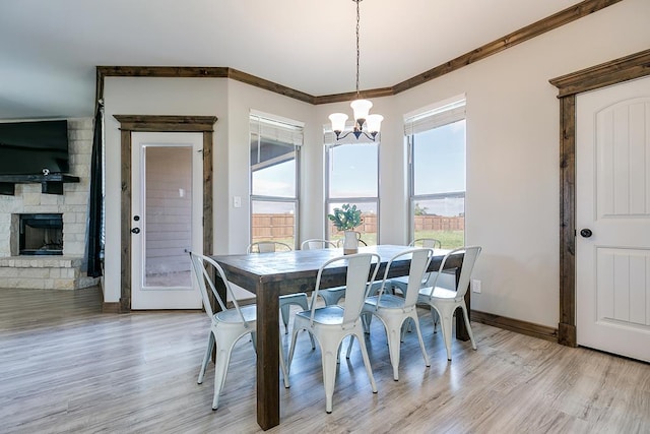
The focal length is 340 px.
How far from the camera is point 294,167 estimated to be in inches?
174

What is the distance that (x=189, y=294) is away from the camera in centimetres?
363

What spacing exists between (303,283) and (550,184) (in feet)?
7.42

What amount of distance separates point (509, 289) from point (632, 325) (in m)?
0.84

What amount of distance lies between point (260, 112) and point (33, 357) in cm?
302

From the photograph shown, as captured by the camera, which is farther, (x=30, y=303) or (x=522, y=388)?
(x=30, y=303)

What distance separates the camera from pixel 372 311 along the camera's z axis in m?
2.27

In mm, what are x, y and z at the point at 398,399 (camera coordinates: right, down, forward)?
(412, 1024, 1880)

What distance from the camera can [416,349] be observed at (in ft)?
8.50

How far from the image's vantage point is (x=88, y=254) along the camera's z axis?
451 centimetres

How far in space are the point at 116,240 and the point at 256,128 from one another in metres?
1.96

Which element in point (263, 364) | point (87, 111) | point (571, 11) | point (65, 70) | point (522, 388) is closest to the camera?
point (263, 364)

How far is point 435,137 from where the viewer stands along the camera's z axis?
3.81m

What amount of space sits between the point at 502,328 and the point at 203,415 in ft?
8.42

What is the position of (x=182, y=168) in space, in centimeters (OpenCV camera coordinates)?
(-157, -53, 368)

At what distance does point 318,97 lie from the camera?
4418mm

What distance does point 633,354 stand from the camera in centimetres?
234

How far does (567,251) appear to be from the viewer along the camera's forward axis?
264 centimetres

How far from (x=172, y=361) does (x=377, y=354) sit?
148cm

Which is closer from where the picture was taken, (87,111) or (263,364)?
(263,364)

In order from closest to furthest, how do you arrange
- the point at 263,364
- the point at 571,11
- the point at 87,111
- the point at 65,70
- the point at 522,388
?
the point at 263,364 < the point at 522,388 < the point at 571,11 < the point at 65,70 < the point at 87,111

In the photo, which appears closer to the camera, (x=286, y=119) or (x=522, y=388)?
(x=522, y=388)

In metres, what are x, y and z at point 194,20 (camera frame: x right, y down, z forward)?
(-1.07, -1.61, 2.76)
